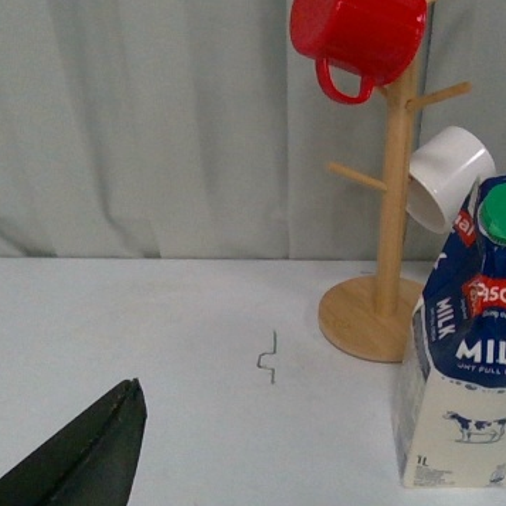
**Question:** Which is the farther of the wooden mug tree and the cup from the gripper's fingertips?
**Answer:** wooden mug tree

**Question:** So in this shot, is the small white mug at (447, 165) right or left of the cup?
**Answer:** right

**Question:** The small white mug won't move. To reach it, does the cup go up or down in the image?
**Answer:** down

